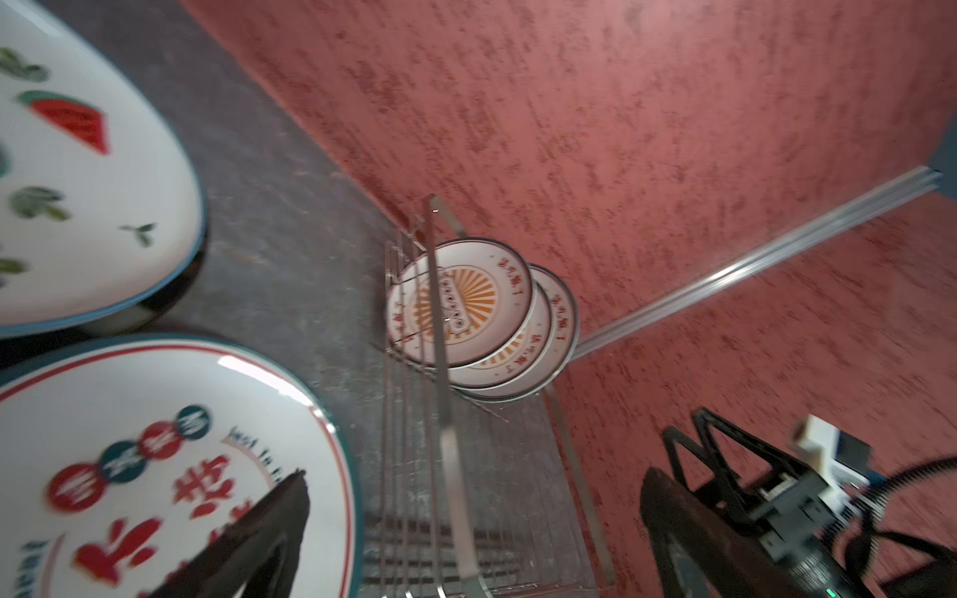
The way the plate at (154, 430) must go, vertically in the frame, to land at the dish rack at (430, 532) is down.
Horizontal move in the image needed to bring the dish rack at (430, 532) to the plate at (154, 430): left.
